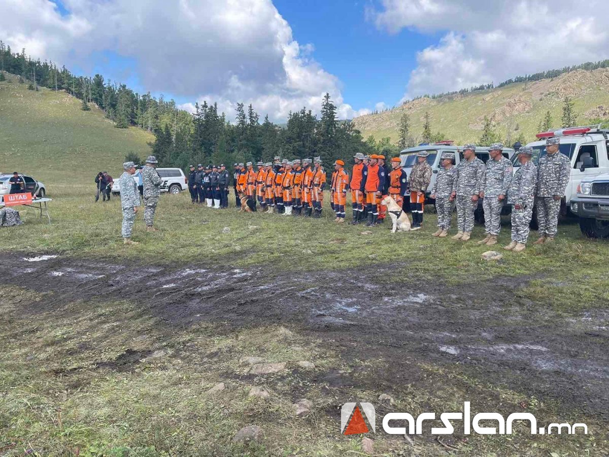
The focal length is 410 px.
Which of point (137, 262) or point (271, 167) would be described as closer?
point (137, 262)

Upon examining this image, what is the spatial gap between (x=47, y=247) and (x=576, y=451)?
33.5 feet

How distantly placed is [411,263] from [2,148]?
7142 centimetres

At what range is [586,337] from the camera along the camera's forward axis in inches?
149

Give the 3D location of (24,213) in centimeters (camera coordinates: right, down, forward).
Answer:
(-1050, -58, 1549)

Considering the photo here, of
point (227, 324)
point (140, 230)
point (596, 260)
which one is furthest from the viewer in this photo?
point (140, 230)

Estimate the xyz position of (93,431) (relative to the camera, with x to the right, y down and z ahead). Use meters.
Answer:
(-1.27, 1.22, 2.49)

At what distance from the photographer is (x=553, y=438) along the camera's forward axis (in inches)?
94.3

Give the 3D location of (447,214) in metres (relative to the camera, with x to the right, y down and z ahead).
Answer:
(3.10, -0.31, 8.93)

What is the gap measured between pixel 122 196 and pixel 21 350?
586 centimetres

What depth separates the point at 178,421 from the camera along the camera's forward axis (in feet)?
8.45

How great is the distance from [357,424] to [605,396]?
175cm

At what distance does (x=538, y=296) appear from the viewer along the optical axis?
494cm

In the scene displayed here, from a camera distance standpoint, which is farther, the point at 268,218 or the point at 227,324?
the point at 268,218

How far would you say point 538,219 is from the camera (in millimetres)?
7934

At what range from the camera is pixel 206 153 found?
179 feet

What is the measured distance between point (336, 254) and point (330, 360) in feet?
14.5

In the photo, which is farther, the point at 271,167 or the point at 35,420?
the point at 271,167

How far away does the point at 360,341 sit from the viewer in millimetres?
3775

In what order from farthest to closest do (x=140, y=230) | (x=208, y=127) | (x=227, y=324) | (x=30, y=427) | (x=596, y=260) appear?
1. (x=208, y=127)
2. (x=140, y=230)
3. (x=596, y=260)
4. (x=227, y=324)
5. (x=30, y=427)

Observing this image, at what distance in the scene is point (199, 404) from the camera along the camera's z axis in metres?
2.76

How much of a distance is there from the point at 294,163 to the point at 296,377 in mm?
11245

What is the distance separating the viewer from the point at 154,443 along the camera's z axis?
7.80 ft
